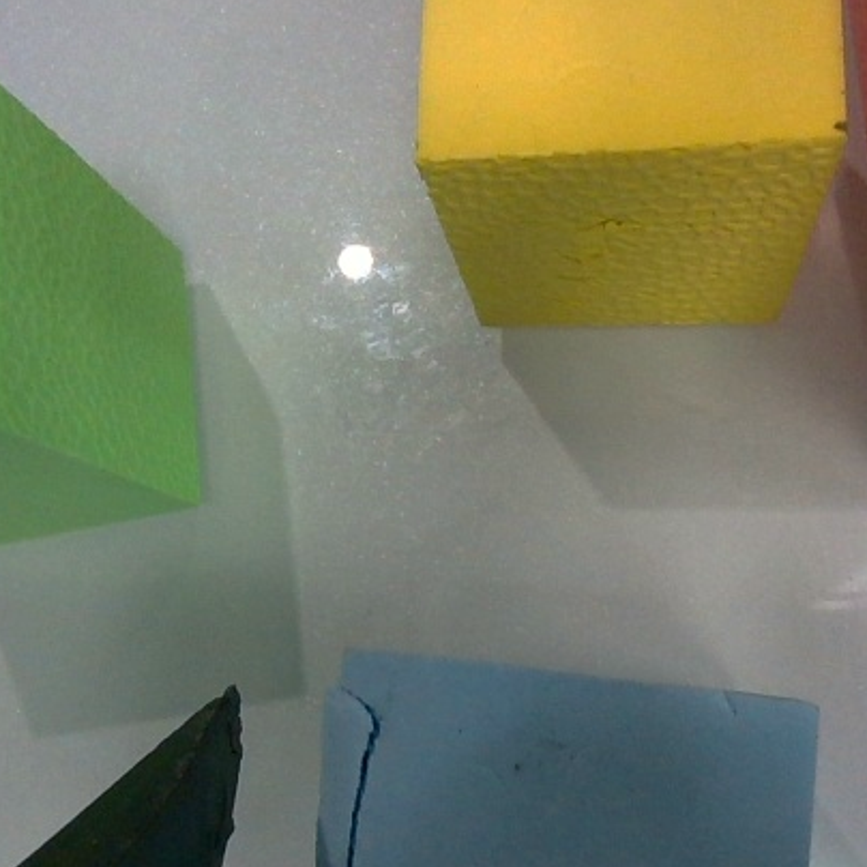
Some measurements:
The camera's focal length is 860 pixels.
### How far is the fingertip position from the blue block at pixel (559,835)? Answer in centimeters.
1.5

